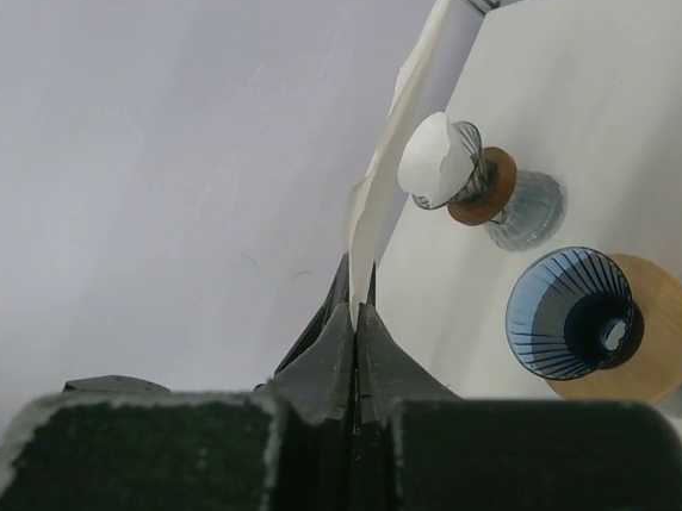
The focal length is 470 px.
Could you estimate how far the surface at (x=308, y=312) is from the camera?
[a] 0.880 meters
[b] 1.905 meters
[a]
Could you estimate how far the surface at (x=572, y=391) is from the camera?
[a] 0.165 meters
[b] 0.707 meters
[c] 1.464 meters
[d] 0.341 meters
[d]
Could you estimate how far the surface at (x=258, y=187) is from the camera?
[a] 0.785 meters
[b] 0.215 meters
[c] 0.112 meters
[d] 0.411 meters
[a]
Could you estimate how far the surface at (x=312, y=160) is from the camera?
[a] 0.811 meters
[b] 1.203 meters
[a]
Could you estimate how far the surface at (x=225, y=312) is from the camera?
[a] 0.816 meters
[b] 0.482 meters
[a]
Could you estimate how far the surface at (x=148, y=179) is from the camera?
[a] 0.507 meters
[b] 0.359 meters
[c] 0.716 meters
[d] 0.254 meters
[c]
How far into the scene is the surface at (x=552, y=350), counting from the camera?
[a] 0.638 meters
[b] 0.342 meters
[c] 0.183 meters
[b]
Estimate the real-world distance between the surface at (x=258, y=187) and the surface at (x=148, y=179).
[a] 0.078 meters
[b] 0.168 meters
[b]
